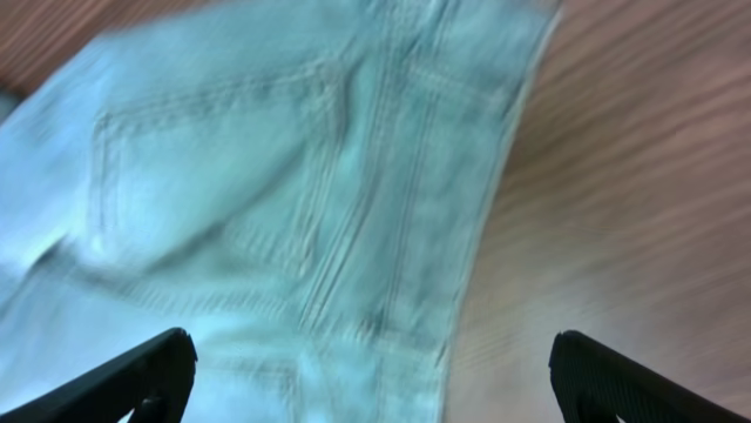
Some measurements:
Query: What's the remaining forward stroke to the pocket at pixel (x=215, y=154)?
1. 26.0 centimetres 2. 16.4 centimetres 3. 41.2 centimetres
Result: 2.
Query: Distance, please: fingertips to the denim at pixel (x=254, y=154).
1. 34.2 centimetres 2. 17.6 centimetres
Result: 2.
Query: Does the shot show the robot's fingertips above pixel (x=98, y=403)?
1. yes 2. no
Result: 1.
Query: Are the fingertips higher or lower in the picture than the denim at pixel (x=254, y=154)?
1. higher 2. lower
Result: 2.
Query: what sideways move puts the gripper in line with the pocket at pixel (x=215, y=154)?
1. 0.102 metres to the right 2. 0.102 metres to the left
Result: 2.
